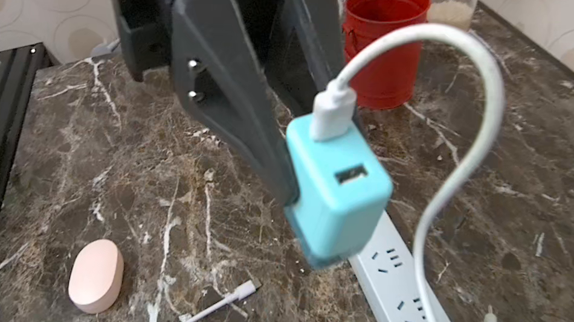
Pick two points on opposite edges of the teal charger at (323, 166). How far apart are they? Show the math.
Physical size ≈ 5.1 cm
Edge pixels: (301, 117), (362, 248)
Size in pixels = √((362 - 301)² + (248 - 117)²) = 145 px
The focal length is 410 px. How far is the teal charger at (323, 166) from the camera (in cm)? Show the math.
Distance = focal length · physical size / size in pixels = 410 · 5.1 / 145 = 14.4 cm
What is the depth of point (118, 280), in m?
0.36
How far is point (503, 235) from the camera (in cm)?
37.8
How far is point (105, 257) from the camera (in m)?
0.37
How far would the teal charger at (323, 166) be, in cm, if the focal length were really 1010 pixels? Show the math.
Distance = focal length · physical size / size in pixels = 1010 · 5.1 / 145 = 35.5 cm
